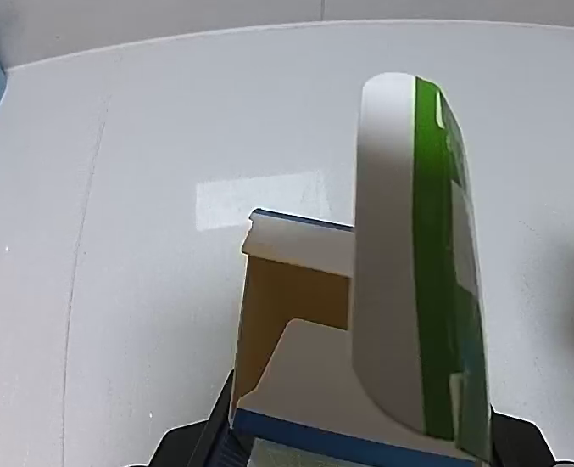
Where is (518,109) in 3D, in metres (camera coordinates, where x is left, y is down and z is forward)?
(-0.192, -0.107, 0.401)

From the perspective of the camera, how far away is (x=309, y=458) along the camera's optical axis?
0.286 feet

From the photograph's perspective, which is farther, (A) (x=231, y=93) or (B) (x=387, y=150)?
(A) (x=231, y=93)

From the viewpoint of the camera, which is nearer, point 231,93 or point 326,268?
point 326,268

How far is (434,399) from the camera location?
78mm

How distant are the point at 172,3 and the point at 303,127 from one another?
0.19 m

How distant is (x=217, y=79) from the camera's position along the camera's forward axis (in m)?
0.43

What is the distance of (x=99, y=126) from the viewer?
1.320 ft

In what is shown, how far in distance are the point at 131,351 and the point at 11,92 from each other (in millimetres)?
314

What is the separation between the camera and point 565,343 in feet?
0.91

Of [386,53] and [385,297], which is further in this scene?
[386,53]

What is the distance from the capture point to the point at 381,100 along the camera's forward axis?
0.10 metres

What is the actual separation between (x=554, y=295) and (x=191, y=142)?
0.909 feet

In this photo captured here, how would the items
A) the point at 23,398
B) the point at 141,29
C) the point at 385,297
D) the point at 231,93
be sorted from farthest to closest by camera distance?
the point at 141,29
the point at 231,93
the point at 23,398
the point at 385,297

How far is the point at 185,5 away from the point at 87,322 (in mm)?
305

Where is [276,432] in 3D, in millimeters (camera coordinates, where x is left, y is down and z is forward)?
(2, 33, 84)

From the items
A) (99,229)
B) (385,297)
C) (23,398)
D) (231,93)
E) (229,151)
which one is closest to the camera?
(385,297)

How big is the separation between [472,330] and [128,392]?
234 mm

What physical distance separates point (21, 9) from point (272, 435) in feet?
1.60

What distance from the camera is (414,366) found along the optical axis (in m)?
0.08

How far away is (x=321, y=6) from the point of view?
465mm

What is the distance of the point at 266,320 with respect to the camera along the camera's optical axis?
0.10 metres

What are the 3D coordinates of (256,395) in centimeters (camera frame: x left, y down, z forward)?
(0.6, 2.8, 8.8)
